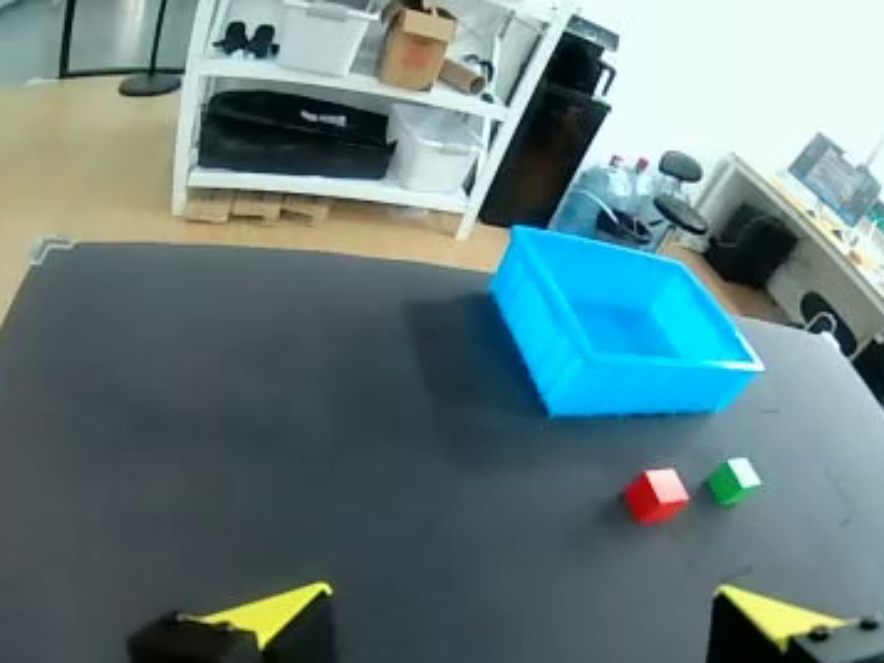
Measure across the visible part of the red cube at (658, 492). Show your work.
True size ~ 4.6 cm
Opposite edges: (626, 509), (682, 481)
Apparent size = sqrt((682 - 626)**2 + (509 - 481)**2) = 63 px
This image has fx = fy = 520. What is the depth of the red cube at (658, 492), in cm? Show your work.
Distance from the camera = focal length * true size / apparent size = 520 * 4.6 / 63 = 38.0 cm
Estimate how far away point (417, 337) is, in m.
0.41
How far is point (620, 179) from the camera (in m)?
2.23
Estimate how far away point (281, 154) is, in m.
1.50
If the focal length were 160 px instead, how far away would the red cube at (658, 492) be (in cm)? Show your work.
Distance from the camera = focal length * true size / apparent size = 160 * 4.6 / 63 = 11.7 cm
